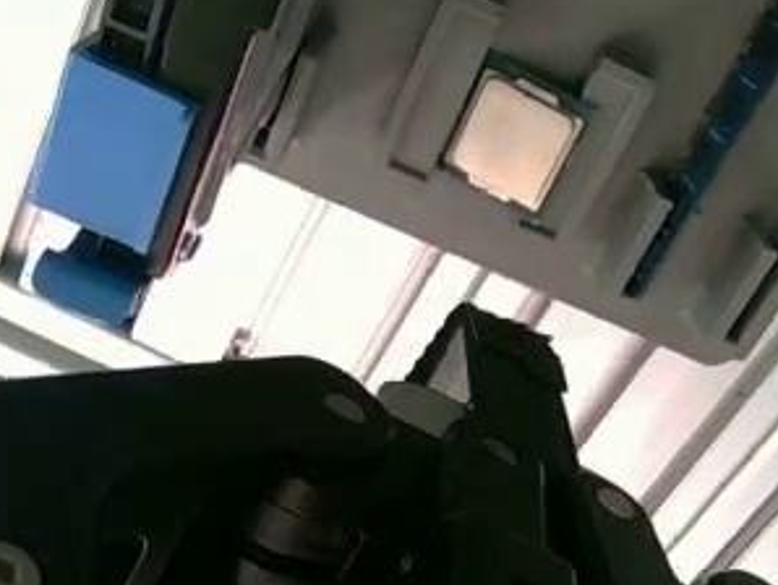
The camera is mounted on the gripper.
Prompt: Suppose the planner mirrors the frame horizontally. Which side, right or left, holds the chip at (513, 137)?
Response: left

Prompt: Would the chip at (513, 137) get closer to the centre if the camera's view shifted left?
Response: no

